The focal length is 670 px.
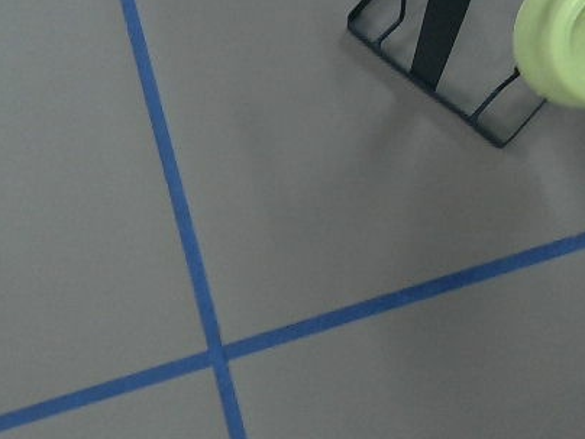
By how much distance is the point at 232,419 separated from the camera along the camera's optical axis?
421mm

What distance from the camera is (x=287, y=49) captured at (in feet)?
1.446

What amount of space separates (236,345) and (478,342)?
14.9cm

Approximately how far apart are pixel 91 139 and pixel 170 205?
0.225 ft

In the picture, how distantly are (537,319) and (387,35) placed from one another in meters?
0.204

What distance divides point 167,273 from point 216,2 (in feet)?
0.598

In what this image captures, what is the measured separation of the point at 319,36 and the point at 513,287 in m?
0.204

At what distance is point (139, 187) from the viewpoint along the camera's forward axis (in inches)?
17.35

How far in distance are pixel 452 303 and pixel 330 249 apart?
8.2 cm

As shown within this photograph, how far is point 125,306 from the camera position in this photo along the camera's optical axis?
43.4cm

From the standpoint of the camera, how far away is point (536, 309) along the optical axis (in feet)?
1.360

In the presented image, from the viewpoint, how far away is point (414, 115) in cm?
43.1

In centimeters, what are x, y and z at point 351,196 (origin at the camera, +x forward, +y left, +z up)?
(43.0, -3.8, 1.5)

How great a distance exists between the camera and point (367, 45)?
0.433 meters

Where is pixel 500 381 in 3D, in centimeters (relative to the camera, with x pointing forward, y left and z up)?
(41.2, -12.6, -9.9)

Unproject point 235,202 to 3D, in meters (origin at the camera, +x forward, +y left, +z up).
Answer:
(0.435, 0.037, 0.011)

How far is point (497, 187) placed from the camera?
0.423 metres

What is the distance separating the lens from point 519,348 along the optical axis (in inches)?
16.26
